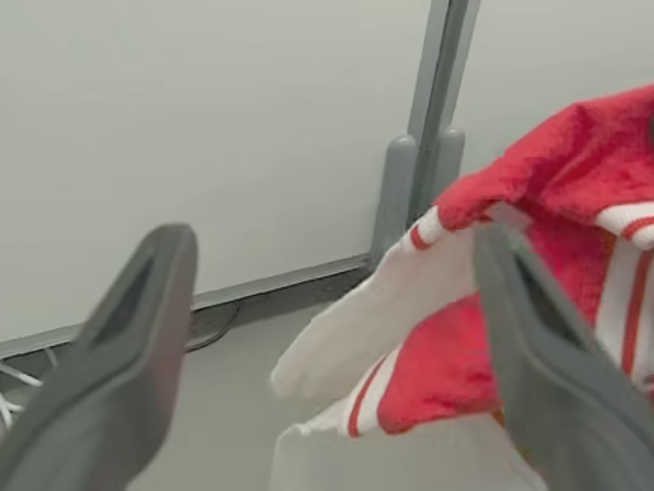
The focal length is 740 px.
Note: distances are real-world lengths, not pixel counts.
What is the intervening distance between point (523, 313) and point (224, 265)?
74.6 cm

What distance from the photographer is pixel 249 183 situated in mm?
781

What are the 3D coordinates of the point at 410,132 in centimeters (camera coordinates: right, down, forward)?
(9.7, -13.5, 86.3)

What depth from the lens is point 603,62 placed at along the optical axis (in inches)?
38.25

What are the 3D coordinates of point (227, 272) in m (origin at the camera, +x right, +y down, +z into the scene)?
(-0.110, 0.029, 0.827)

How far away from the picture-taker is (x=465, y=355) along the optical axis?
0.195m

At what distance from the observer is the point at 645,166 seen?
0.598 feet

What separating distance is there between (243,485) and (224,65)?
399 mm

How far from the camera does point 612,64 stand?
3.220 ft

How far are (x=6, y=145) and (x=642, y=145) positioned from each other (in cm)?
57.1

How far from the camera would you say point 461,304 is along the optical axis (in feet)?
0.680

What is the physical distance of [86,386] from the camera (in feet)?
0.277

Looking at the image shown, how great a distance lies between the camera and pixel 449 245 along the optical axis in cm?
20.1

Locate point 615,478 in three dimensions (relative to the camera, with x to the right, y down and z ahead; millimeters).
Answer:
(26, 21, 66)

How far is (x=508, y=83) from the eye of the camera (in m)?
0.900
